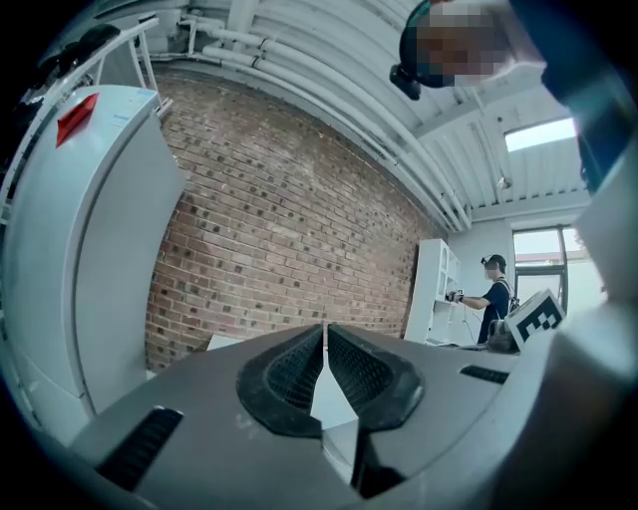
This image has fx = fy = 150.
Between the surface at (319,282) and the surface at (351,287), what's the distance? (in m) Answer: About 0.281 m
is the surface at (319,282) further away than 0.5 m from cam
(Y/N) Answer: Y
How far is the surface at (390,182) from the surface at (204,369)? (in m) Answer: About 1.819 m
Depth-wise, which is further back, the surface at (204,369) or the surface at (354,188)? Answer: The surface at (354,188)
I'd like the distance from the camera to the surface at (351,287). (in m) Answer: About 1.122 m
Are the camera and the surface at (447,316) separated by more than 0.7 m? (Y/N) Answer: Y
From this vantage point, how far off is the surface at (390,182)? (in m) Answer: About 1.463 m
Checking: how far is the surface at (331,241) from my camera right now? (in m) Answer: About 1.055 m
